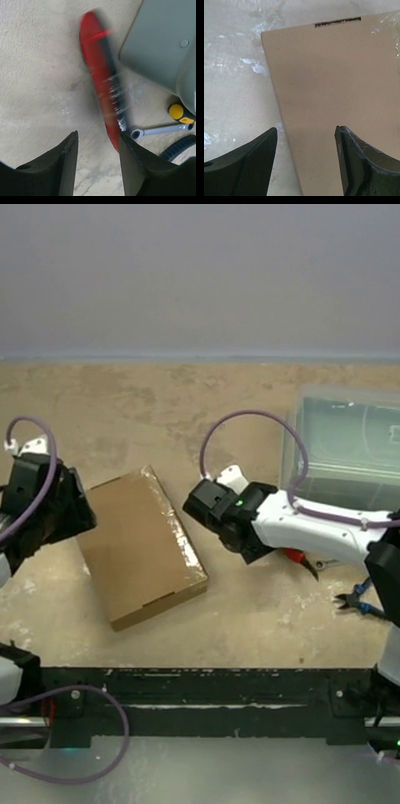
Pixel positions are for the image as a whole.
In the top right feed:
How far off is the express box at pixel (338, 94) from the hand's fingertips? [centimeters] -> roughly 8.4cm
